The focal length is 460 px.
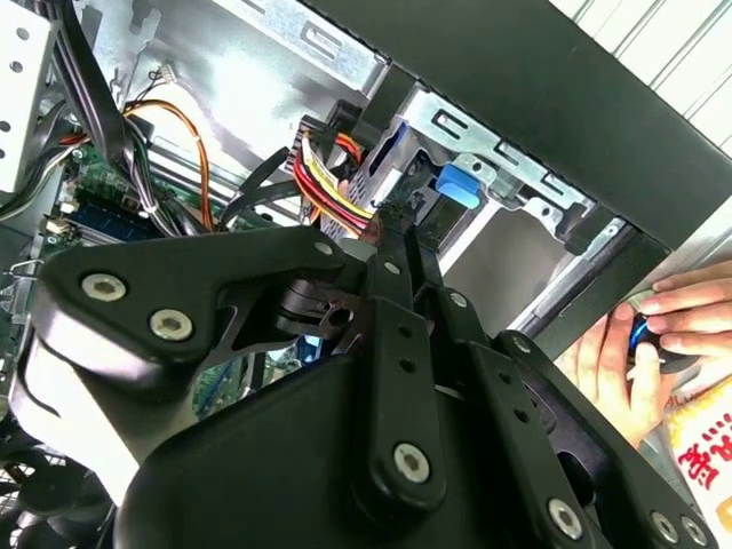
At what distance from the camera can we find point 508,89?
13.6cm

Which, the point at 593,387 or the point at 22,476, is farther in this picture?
the point at 593,387

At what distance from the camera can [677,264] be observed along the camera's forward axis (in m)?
0.398

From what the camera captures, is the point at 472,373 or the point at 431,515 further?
the point at 472,373

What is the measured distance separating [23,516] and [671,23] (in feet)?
1.790

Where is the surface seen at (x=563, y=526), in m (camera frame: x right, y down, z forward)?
(0.028, 0.036, 0.064)

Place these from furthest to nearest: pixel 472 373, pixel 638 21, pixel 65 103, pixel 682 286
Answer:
pixel 682 286
pixel 638 21
pixel 65 103
pixel 472 373

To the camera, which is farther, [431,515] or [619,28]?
[619,28]

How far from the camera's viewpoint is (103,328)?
0.064 m

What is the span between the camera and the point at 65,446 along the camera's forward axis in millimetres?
71

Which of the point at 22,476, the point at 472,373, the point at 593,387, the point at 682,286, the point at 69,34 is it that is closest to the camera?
the point at 472,373

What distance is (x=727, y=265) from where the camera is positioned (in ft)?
1.271

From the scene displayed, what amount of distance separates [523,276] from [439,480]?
186 millimetres

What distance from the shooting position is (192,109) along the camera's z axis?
0.294 metres

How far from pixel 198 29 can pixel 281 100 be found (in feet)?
0.204

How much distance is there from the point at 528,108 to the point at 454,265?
167mm

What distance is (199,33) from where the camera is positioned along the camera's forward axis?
27.1cm

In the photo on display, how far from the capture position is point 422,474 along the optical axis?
6.3 centimetres

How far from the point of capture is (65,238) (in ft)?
1.000

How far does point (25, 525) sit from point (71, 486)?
3.2 centimetres

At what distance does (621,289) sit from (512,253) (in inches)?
2.84

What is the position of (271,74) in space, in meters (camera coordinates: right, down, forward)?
(-0.058, -0.125, 0.286)

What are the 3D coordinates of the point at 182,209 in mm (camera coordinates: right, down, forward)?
(-105, -36, 261)
